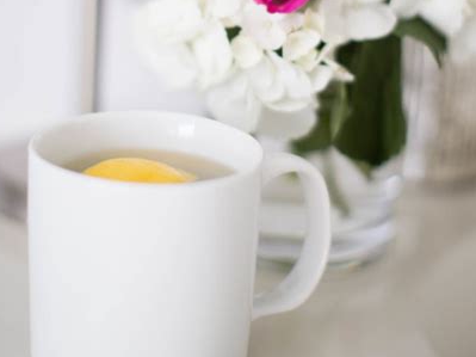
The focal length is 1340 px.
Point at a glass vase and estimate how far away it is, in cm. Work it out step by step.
Pixel: (346, 205)
Edge pixels: (261, 227), (397, 195)
Span in the image = √((397 - 261)² + (227 - 195)²) = 140 px
True span ≈ 6.7 cm
Depth = focal length × true span / span in the image = 1340 × 6.7 / 140 = 64.1 cm
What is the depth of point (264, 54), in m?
0.555
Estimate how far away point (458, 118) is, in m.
0.782
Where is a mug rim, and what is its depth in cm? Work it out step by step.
Pixel: (140, 184)
Edge pixels: (28, 146), (261, 158)
Span in the image = √((261 - 28)² + (158 - 146)²) = 233 px
True span ≈ 8.6 cm
Depth = focal length × true span / span in the image = 1340 × 8.6 / 233 = 49.5 cm
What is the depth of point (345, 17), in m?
0.567
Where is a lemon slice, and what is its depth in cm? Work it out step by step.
Pixel: (138, 171)
Edge pixels: (86, 168), (196, 176)
Span in the image = √((196 - 86)² + (176 - 168)²) = 110 px
True span ≈ 4.1 cm
Depth = focal length × true span / span in the image = 1340 × 4.1 / 110 = 49.9 cm
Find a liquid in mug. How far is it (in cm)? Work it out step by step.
Pixel: (158, 157)
Edge pixels: (68, 162), (233, 170)
Span in the image = √((233 - 68)² + (170 - 162)²) = 165 px
True span ≈ 6.5 cm
Depth = focal length × true span / span in the image = 1340 × 6.5 / 165 = 52.8 cm
